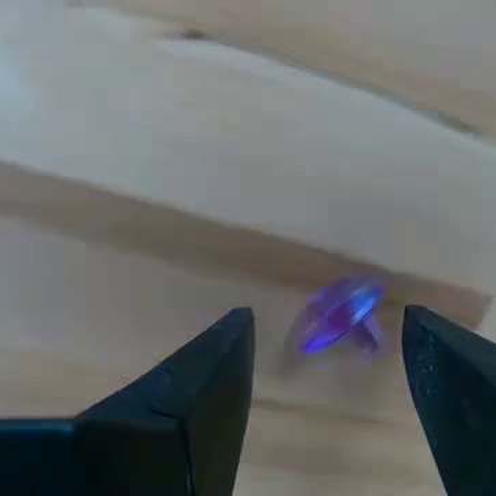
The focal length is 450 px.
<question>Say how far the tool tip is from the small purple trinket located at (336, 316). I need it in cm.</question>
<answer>0.7 cm.</answer>
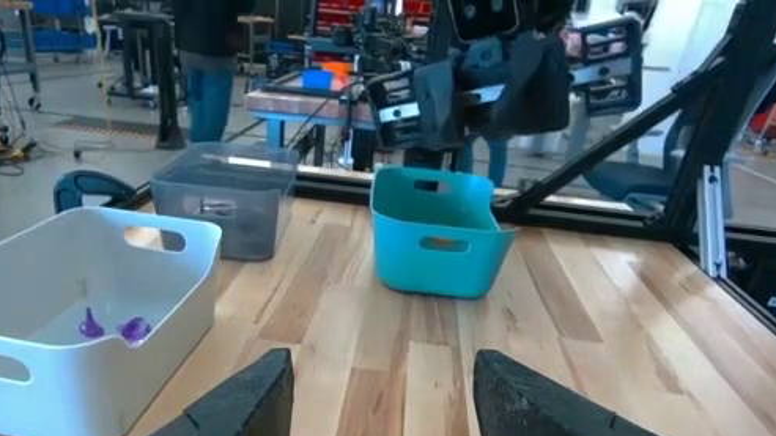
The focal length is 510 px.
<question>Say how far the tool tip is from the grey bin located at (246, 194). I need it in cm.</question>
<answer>43.4 cm.</answer>
